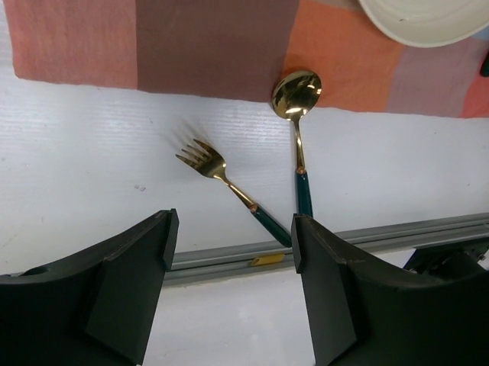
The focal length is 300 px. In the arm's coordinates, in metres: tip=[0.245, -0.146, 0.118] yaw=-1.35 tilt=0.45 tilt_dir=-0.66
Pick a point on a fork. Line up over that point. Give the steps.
Fork: pixel (204, 159)
Going straight down, the gripper lands at: (190, 133)
Error right in the picture ≈ 0.010 m
Error up in the picture ≈ -0.026 m
Picture right, in the arm's axes = (cos(yaw), sin(yaw)) = (cos(-1.35), sin(-1.35)) = (0.219, -0.976)
Picture up, in the arm's axes = (-sin(yaw), cos(yaw)) = (0.976, 0.219)
Move = error right · picture right + error up · picture up = 0.010 · (0.219, -0.976) + (-0.026) · (0.976, 0.219) = (-0.023, -0.015) m
Goal = tip + move = (0.245, -0.146) + (-0.023, -0.015) = (0.222, -0.161) m
Distance to move = √((-0.023)² + (-0.015)²) = 0.027 m
Already lined up (within 0.02 m)? 0.027 ≥ 0.02, so no
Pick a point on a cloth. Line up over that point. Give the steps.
Cloth: pixel (218, 49)
Going straight down, the gripper lands at: (190, 133)
Error right in the picture ≈ 0.024 m
Error up in the picture ≈ 0.060 m
Picture right, in the arm's axes = (cos(yaw), sin(yaw)) = (cos(-1.35), sin(-1.35)) = (0.219, -0.976)
Picture up, in the arm's axes = (-sin(yaw), cos(yaw)) = (0.976, 0.219)
Move = error right · picture right + error up · picture up = 0.024 · (0.219, -0.976) + 0.060 · (0.976, 0.219) = (0.064, -0.010) m
Goal = tip + move = (0.245, -0.146) + (0.064, -0.010) = (0.309, -0.156) m
Distance to move = √(0.064² + (-0.010)²) = 0.065 m
Already lined up (within 0.02 m)? 0.065 ≥ 0.02, so no
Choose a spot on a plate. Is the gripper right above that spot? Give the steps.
Plate: pixel (418, 23)
Going straight down, the gripper lands at: (190, 133)
Error right in the picture ≈ 0.182 m
Error up in the picture ≈ 0.072 m
Picture right, in the arm's axes = (cos(yaw), sin(yaw)) = (cos(-1.35), sin(-1.35)) = (0.219, -0.976)
Picture up, in the arm's axes = (-sin(yaw), cos(yaw)) = (0.976, 0.219)
Move = error right · picture right + error up · picture up = 0.182 · (0.219, -0.976) + 0.072 · (0.976, 0.219) = (0.110, -0.162) m
Goal = tip + move = (0.245, -0.146) + (0.110, -0.162) = (0.355, -0.308) m
Distance to move = √(0.110² + (-0.162)²) = 0.196 m
Lined up (within 0.02 m)? 0.196 ≥ 0.02, so no
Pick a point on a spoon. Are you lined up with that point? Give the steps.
Spoon: pixel (296, 94)
Going straight down, the gripper lands at: (190, 133)
Error right in the picture ≈ 0.081 m
Error up in the picture ≈ 0.026 m
Picture right, in the arm's axes = (cos(yaw), sin(yaw)) = (cos(-1.35), sin(-1.35)) = (0.219, -0.976)
Picture up, in the arm's axes = (-sin(yaw), cos(yaw)) = (0.976, 0.219)
Move = error right · picture right + error up · picture up = 0.081 · (0.219, -0.976) + 0.026 · (0.976, 0.219) = (0.043, -0.073) m
Goal = tip + move = (0.245, -0.146) + (0.043, -0.073) = (0.288, -0.219) m
Distance to move = √(0.043² + (-0.073)²) = 0.085 m
Lined up (within 0.02 m)? 0.085 ≥ 0.02, so no
